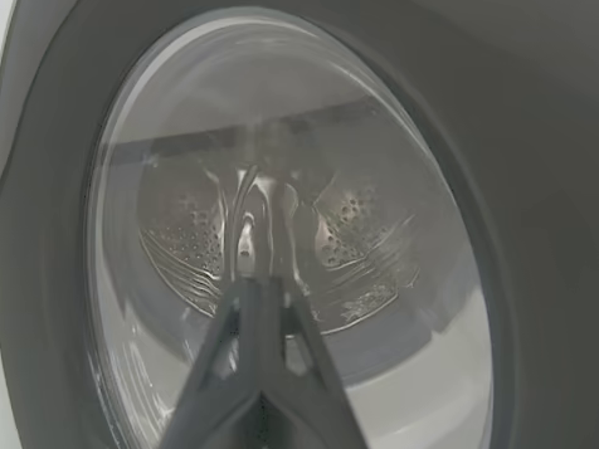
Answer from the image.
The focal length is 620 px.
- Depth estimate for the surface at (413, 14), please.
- 19.0 centimeters
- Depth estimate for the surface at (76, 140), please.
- 35.9 centimeters
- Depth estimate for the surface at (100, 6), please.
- 30.6 centimeters
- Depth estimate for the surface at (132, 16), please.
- 29.4 centimeters
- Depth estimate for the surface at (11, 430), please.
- 52.4 centimeters
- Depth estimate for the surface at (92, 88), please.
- 33.5 centimeters
